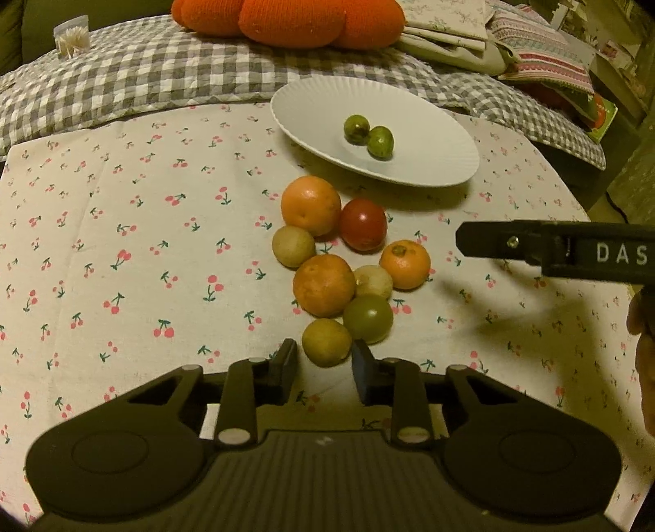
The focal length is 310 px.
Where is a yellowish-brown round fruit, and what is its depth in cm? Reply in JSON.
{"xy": [294, 244], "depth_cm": 18.8}
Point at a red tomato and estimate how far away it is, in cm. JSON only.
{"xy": [362, 222], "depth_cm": 20.2}
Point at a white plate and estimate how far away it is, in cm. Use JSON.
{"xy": [435, 152], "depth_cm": 28.6}
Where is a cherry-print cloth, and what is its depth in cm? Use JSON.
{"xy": [139, 264], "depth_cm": 18.3}
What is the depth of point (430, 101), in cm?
36.1
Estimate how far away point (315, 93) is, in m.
0.299
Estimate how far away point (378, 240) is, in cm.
20.9
